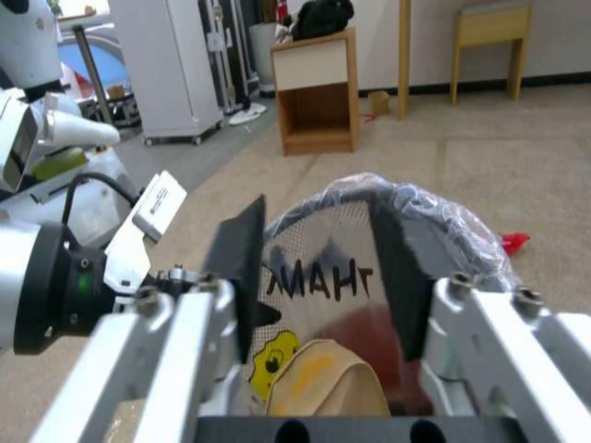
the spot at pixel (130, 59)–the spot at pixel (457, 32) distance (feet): 7
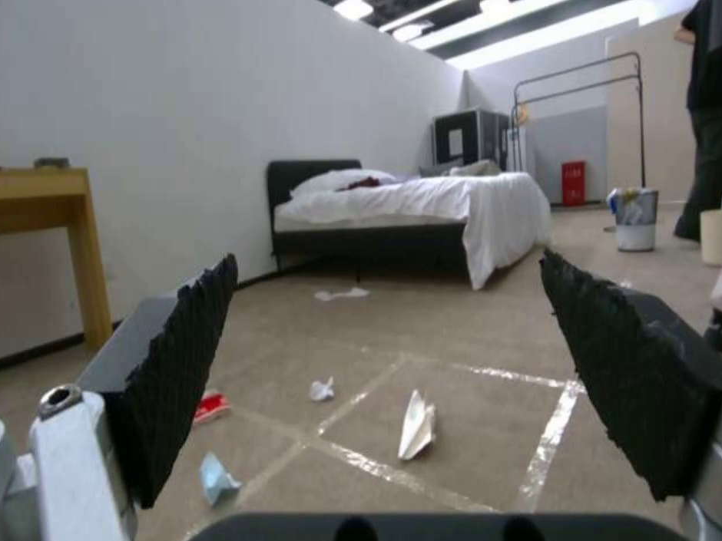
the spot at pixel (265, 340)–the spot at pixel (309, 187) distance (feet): 6
